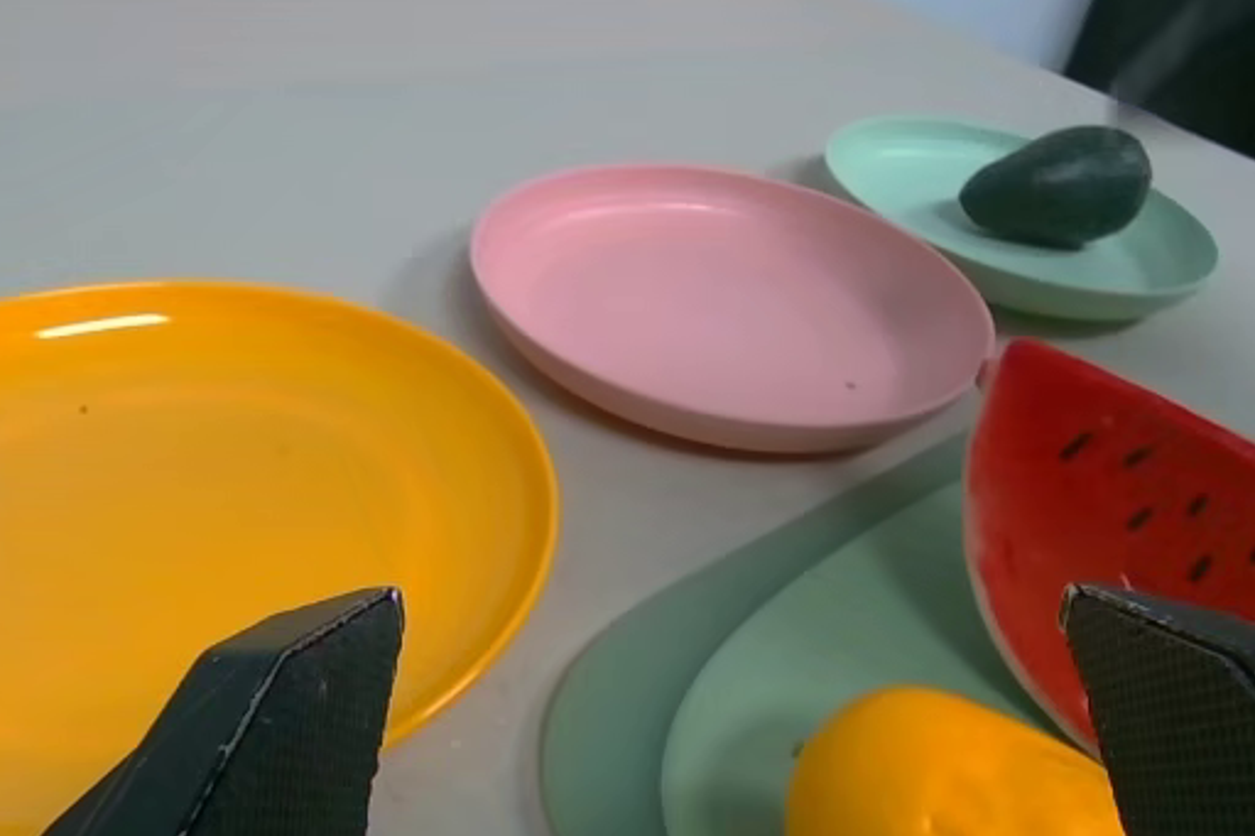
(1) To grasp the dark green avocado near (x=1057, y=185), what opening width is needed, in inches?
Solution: Approximately 2 inches.
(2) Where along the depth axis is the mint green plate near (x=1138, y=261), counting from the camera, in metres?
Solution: Approximately 0.45 metres.
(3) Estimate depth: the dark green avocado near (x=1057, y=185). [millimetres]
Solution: Approximately 424 millimetres.
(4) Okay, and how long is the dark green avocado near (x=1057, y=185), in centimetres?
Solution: Approximately 8 centimetres.
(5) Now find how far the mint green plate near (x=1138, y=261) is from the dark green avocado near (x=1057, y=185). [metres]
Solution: Approximately 0.06 metres.
